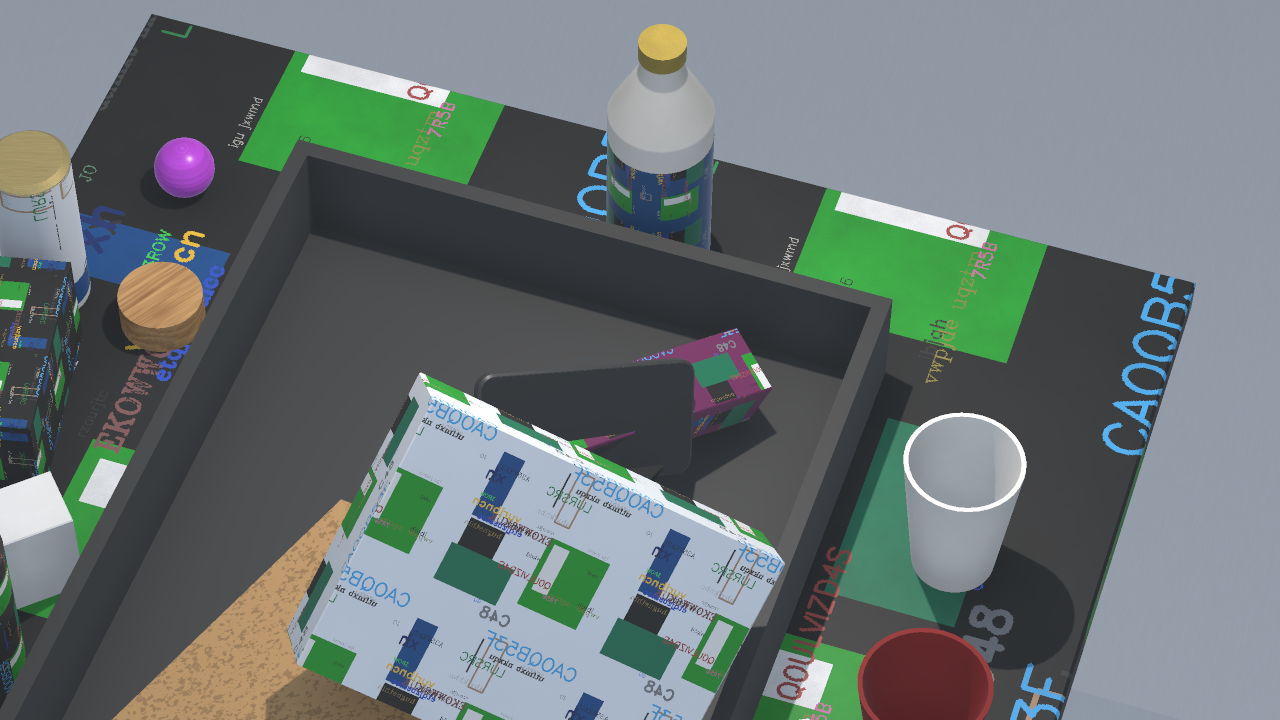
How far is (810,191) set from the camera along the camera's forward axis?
2.608 metres

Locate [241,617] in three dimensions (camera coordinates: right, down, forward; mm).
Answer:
(-235, 152, 2317)

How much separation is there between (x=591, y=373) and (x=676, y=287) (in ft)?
0.482

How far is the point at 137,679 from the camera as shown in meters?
2.364

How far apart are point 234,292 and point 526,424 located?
0.997 ft

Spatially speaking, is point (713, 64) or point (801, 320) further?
point (713, 64)

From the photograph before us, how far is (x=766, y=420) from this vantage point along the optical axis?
2.487 m

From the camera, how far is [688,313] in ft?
8.263

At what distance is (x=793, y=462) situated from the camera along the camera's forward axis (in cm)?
246.7

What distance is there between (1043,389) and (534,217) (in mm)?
343

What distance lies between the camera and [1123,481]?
2.465 m

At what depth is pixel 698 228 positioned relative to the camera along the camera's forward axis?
2510 mm

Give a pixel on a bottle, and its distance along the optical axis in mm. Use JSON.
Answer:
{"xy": [661, 144], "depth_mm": 2431}

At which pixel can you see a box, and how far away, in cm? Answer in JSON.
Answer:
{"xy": [526, 578], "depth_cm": 219.6}

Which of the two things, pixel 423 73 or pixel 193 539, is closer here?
pixel 193 539

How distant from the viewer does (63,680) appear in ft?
7.639

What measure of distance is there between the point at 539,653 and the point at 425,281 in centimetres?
41.6

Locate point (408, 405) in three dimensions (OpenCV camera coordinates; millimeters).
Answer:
(-130, 26, 2208)

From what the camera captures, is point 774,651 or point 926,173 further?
point 926,173
